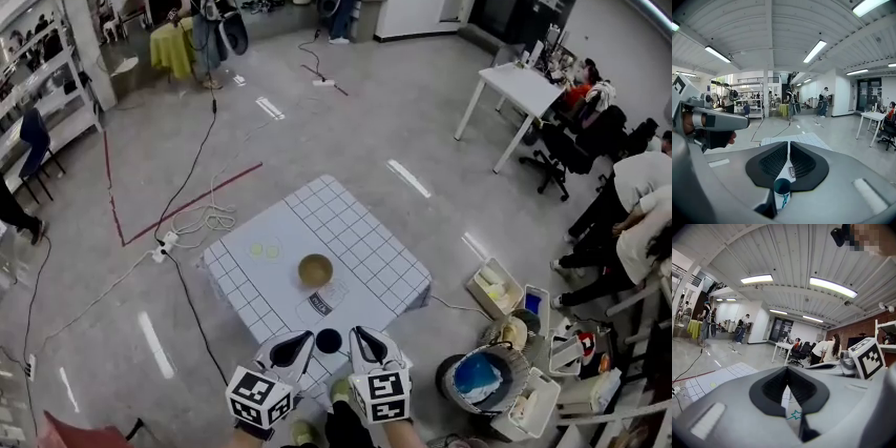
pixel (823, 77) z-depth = 3.56 meters.
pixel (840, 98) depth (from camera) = 2.93 meters.
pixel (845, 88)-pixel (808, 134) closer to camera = Pixel (808, 134).
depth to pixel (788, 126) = 2.49 meters.
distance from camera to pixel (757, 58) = 2.43 meters.
